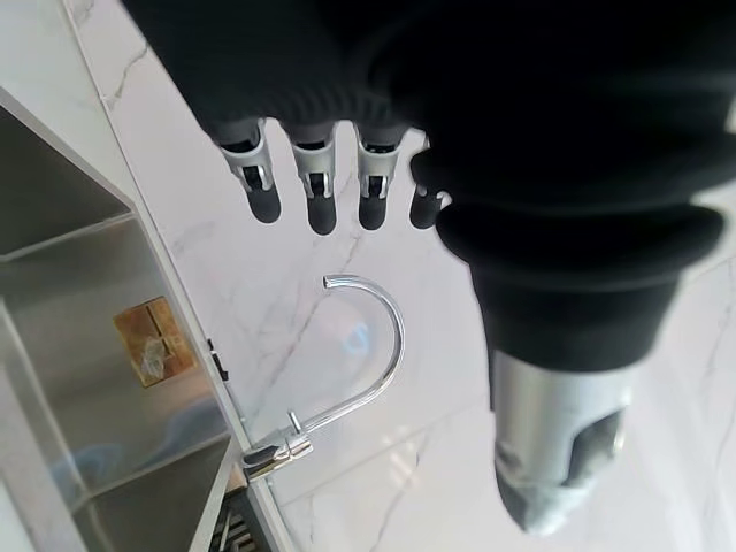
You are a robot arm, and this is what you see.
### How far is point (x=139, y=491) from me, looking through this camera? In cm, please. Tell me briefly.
The distance from the camera to point (x=139, y=491) is 41.0 centimetres.

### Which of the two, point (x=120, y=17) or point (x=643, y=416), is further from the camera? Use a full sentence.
In terms of distance to the camera, between point (x=120, y=17) and point (x=643, y=416) the larger belongs to point (x=643, y=416).

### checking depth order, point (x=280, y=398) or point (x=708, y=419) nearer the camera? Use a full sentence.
Between point (x=280, y=398) and point (x=708, y=419), the one that comes first in depth is point (x=280, y=398).

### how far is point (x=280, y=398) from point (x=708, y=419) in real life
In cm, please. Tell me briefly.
The estimated distance from point (x=280, y=398) to point (x=708, y=419) is 98.6 centimetres.

